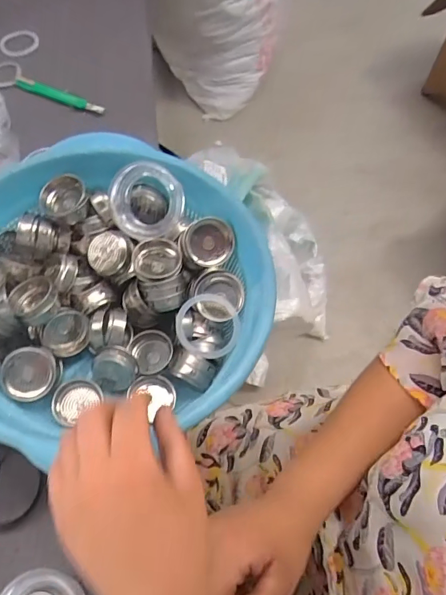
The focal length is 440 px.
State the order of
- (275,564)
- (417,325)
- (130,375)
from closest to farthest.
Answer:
(275,564) < (417,325) < (130,375)

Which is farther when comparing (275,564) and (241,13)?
(241,13)

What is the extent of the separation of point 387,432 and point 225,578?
16.2 cm

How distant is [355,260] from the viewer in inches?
51.76

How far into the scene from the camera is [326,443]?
353 millimetres

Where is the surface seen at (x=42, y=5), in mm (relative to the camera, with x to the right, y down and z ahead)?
(-527, -842, 1312)

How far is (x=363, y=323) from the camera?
1.18 meters

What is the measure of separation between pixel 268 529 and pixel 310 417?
0.23 metres

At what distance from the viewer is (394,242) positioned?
4.524 ft

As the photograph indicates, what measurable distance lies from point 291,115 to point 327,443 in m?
1.58

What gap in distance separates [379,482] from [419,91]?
1.75 metres

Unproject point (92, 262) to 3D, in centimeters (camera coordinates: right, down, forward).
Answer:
(-12.8, -3.2, 42.6)

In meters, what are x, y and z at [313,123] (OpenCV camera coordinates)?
(0.336, -0.649, 1.717)

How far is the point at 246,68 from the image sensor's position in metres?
1.59

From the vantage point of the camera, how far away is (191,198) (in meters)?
0.44

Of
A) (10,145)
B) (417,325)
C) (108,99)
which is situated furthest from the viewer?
(108,99)

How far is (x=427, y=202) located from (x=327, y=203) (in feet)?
1.07

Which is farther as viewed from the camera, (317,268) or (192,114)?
(192,114)

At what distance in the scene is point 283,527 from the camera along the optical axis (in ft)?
0.98

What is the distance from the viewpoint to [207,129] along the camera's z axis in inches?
66.29

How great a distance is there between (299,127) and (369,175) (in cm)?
38.2

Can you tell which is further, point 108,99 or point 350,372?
point 108,99

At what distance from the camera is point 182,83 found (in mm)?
1657
